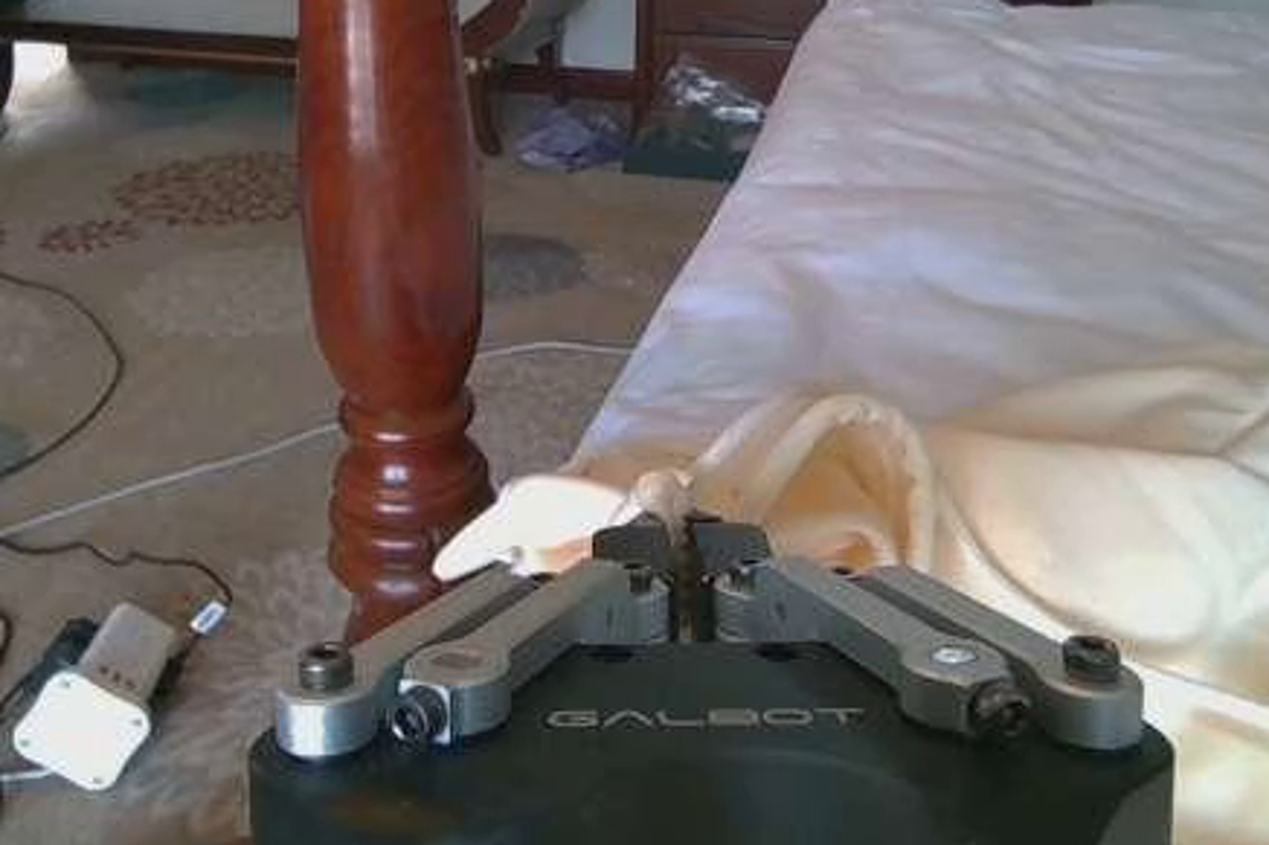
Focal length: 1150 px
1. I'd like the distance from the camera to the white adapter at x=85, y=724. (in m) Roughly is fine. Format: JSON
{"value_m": 1.04}
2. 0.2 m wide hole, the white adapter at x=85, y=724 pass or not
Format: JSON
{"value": true}
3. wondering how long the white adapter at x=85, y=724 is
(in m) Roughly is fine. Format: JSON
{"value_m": 0.17}
